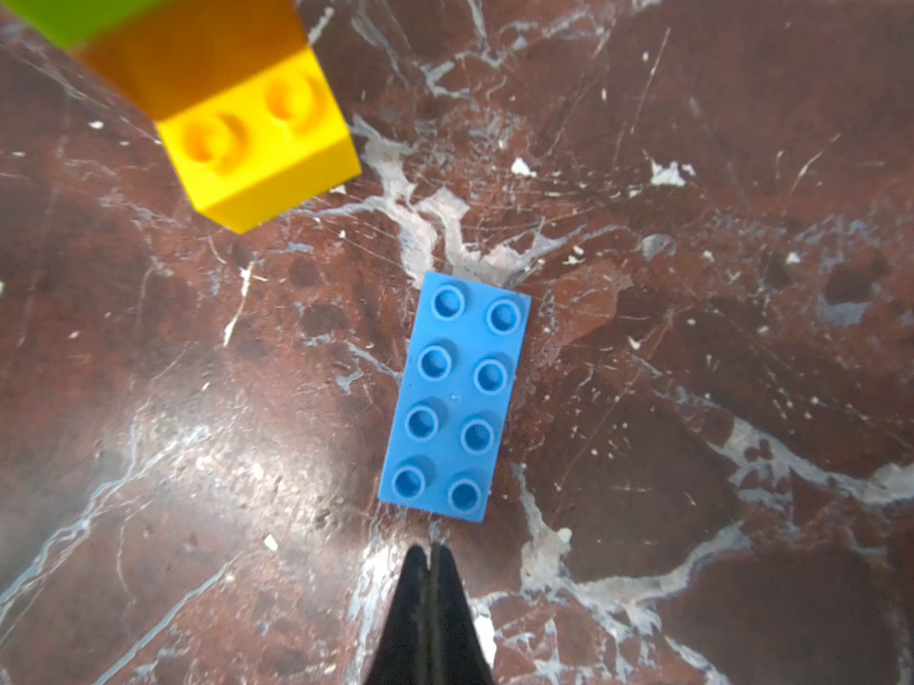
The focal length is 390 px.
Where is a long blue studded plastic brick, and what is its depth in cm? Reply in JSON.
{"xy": [471, 319], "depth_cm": 11.2}
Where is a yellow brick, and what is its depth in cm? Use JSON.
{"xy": [261, 144], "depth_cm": 7.3}
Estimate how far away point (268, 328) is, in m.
0.130
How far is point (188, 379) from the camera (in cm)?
13.0
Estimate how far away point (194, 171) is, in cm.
7.2
